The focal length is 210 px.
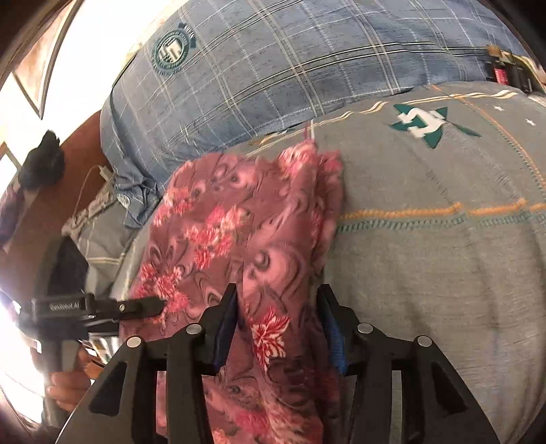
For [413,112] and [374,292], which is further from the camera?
[413,112]

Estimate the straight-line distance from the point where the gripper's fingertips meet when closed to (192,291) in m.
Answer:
0.062

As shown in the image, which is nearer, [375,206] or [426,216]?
[426,216]

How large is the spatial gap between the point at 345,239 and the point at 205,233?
104 millimetres

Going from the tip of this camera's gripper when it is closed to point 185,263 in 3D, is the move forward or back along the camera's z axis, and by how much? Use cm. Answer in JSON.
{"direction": "forward", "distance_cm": 2.7}

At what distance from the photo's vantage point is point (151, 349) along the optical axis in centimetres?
6.3

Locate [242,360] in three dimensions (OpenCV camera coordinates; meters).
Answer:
(-0.017, 0.066, 0.092)

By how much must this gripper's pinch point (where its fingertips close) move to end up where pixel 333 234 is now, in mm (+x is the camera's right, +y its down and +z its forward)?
(36, -34, 0)

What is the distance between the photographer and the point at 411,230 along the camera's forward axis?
103mm

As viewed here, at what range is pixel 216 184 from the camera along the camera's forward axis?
0.181 metres

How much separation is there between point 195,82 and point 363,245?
45.2cm

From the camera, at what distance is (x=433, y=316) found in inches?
2.85

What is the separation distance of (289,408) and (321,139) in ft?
0.805

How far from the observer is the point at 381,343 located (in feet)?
0.204

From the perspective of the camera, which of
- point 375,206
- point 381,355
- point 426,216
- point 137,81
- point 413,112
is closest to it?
point 381,355

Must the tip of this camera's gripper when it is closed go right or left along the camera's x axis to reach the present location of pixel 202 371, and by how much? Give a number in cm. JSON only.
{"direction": "left", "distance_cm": 2.7}

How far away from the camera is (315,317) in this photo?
0.096 metres

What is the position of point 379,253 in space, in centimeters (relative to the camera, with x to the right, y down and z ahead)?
(5.9, 1.3, 10.8)

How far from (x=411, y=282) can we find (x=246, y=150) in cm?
33.1

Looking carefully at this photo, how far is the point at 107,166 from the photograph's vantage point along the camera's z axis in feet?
1.919

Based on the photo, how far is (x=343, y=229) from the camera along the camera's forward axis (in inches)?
5.13

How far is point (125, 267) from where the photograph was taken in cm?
39.5

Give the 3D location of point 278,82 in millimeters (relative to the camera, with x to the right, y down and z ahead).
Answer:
(7, -264, 307)

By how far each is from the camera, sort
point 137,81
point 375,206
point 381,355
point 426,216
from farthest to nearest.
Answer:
point 137,81
point 375,206
point 426,216
point 381,355

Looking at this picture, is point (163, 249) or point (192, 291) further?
point (163, 249)

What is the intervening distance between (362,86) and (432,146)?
0.222m

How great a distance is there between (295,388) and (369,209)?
0.371 ft
